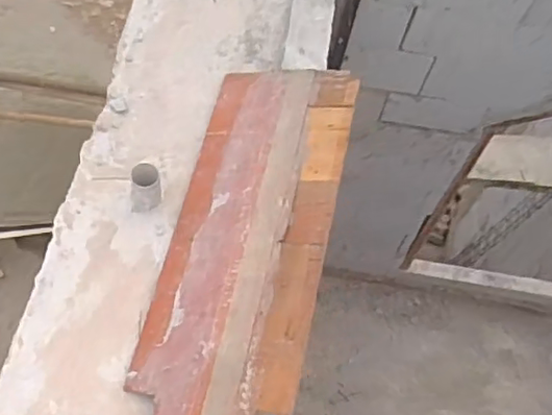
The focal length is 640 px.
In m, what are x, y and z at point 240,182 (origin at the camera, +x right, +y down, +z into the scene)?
(-0.094, -0.059, 1.631)

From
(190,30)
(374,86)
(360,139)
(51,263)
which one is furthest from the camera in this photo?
(360,139)

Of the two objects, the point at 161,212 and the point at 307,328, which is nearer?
the point at 307,328

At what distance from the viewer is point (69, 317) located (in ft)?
4.769

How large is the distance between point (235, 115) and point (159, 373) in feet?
2.401

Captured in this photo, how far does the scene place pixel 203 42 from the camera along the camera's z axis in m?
1.926

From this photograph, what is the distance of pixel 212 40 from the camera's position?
1.933 m

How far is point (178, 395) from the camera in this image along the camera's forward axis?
134.0cm

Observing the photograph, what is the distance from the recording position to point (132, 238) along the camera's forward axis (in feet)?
5.174

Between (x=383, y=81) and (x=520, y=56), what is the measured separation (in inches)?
17.80

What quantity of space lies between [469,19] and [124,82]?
114.1cm

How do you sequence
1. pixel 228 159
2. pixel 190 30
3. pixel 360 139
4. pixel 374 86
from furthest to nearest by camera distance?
1. pixel 360 139
2. pixel 374 86
3. pixel 190 30
4. pixel 228 159

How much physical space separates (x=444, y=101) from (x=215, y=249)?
131.8 cm

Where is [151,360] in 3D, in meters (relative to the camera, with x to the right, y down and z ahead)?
(-0.281, 0.342, 1.402)

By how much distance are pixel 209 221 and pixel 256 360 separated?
1.297 ft

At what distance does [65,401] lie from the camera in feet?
4.439

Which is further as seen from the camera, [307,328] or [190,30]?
[190,30]

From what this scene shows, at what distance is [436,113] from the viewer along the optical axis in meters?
2.556

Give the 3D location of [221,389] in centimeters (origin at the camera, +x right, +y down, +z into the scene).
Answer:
(-11.6, 38.2, 131.6)

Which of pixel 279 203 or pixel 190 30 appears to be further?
pixel 190 30

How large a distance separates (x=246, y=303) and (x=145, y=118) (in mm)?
649

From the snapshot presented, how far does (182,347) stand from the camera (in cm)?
139.9

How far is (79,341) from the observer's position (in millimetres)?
1427
